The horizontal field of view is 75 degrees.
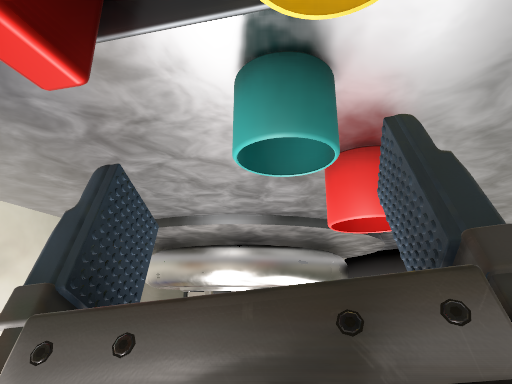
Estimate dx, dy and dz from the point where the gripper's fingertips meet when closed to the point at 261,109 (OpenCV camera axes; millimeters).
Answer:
(4, -54, 109)

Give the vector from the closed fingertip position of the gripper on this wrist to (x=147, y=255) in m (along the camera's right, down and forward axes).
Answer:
(-0.043, 0.030, 0.002)

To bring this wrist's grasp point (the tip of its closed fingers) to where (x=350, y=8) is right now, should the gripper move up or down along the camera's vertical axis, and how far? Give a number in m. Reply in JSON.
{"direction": "up", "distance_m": 0.073}

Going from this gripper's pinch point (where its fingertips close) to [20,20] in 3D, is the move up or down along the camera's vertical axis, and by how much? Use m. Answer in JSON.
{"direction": "up", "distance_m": 0.055}

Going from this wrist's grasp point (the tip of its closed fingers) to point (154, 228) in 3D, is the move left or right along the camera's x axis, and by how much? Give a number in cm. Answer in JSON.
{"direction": "left", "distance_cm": 4.4}

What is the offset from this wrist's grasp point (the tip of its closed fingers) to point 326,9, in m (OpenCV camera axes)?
(0.031, -0.075, 0.015)

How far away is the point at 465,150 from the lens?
1.394 ft

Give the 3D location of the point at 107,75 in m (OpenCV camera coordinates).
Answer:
(-0.126, -0.099, 0.283)

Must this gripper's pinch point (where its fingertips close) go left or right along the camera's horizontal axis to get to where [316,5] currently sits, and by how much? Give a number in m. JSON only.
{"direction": "right", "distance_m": 0.027}

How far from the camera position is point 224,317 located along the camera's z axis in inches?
2.55

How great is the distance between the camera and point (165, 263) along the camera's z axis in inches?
35.55

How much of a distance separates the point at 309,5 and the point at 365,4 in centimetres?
2.4

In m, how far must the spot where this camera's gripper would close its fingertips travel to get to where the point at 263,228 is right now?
0.65

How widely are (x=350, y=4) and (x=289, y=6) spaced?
0.03 meters

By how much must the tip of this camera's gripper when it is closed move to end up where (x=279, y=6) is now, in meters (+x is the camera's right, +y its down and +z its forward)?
(0.010, -0.073, 0.010)

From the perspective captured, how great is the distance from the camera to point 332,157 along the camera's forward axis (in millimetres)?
277

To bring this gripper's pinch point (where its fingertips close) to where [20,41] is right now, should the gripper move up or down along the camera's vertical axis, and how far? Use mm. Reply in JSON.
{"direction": "up", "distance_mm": 50}

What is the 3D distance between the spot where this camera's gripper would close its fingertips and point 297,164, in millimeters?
182

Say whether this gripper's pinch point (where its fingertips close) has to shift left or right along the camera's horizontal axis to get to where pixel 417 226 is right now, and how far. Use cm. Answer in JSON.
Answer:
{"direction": "right", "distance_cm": 4.6}
